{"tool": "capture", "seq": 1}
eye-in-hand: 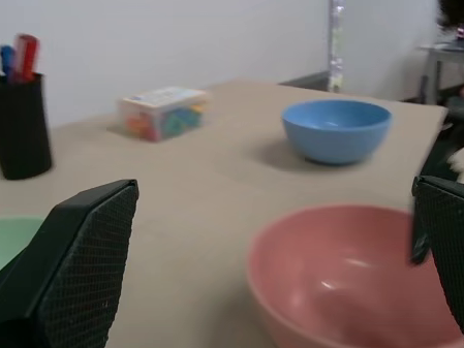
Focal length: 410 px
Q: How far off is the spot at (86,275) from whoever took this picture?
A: 71 millimeters.
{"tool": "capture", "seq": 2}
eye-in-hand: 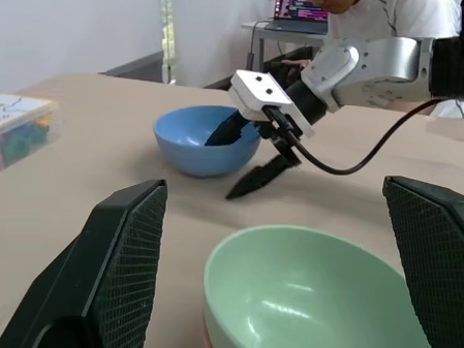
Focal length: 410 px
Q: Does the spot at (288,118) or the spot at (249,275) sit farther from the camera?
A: The more distant is the spot at (288,118).
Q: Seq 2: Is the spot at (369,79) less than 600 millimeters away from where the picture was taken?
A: Yes.
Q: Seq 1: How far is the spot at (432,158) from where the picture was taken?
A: Depth: 244 millimeters.
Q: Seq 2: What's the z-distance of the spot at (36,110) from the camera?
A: About 532 millimeters.
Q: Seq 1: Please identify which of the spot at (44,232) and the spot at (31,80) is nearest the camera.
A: the spot at (44,232)
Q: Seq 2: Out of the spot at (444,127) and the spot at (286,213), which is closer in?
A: The spot at (286,213), by the look of it.
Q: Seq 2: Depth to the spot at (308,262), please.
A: The camera is 290 millimeters from the spot at (308,262).
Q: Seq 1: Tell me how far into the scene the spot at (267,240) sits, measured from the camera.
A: The depth is 256 millimeters.
